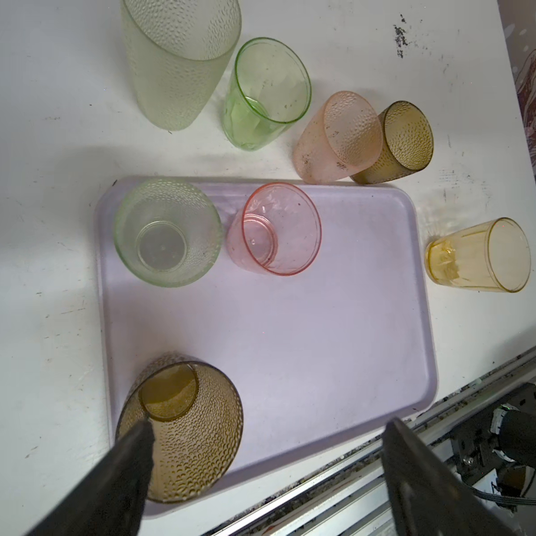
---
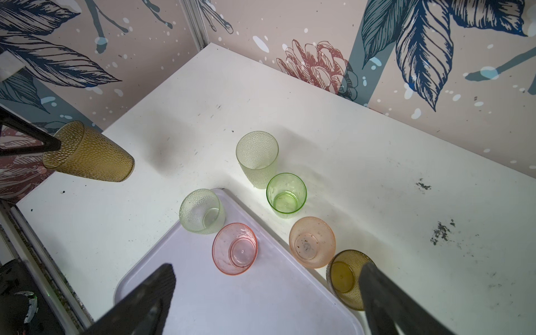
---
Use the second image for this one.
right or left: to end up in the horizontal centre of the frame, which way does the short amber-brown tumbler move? right
